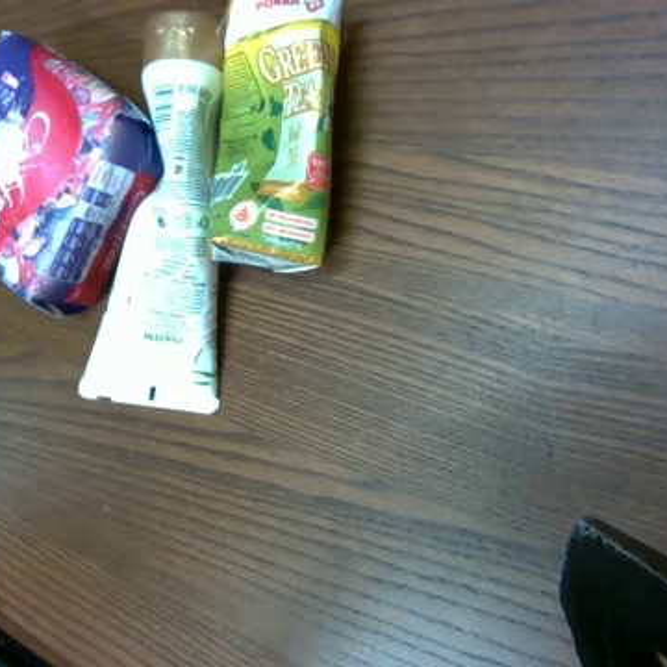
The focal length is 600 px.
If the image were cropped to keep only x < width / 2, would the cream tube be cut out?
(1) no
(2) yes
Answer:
(1)
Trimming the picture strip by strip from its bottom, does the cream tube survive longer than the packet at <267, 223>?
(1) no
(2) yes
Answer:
(1)
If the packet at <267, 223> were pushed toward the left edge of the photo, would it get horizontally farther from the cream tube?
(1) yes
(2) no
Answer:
(2)
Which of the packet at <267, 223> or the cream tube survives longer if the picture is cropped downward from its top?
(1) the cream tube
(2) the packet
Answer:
(1)
